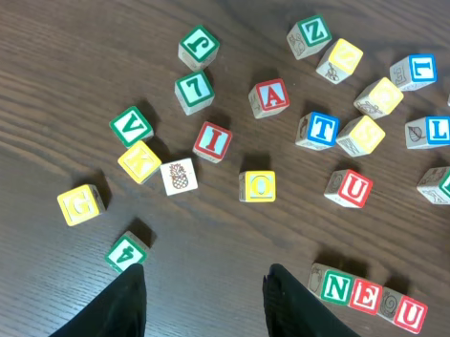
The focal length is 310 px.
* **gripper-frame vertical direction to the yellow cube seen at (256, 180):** Down.
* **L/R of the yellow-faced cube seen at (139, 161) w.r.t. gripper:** Left.
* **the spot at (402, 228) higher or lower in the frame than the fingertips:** Higher.
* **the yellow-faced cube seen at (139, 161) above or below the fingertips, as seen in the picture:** Above.
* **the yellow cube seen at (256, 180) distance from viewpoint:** 12 in.
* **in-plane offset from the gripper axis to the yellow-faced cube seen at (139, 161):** Left 2 in, down 2 in.
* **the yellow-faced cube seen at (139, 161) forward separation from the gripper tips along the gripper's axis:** 8 in.
